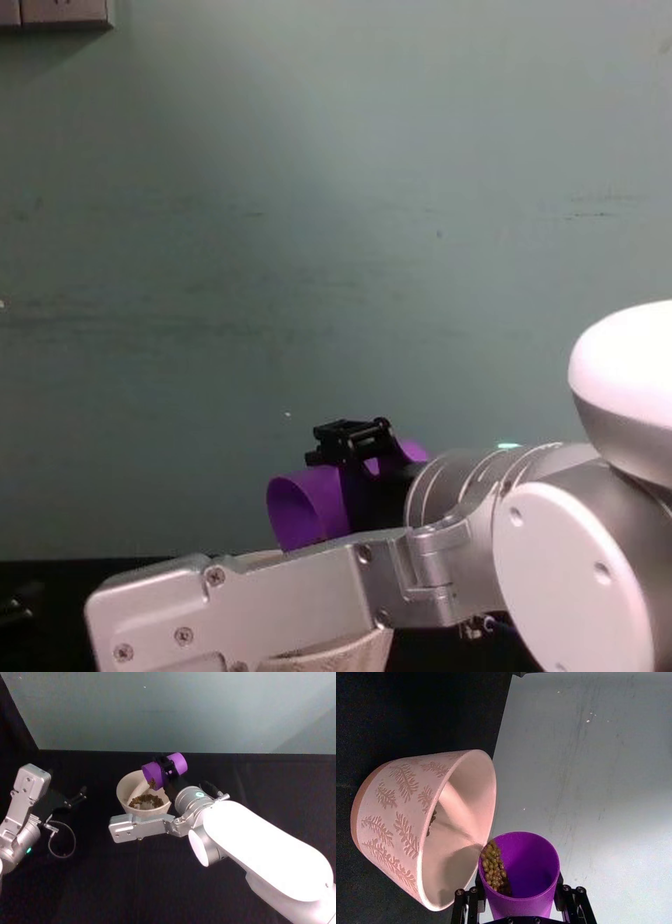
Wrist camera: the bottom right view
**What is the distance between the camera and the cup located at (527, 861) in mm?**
158mm

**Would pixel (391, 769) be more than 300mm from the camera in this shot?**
no

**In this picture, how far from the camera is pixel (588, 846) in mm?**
641mm

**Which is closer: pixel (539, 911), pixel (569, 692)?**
pixel (539, 911)

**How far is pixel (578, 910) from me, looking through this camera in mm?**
126mm

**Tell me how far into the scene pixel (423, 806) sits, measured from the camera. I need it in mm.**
120mm

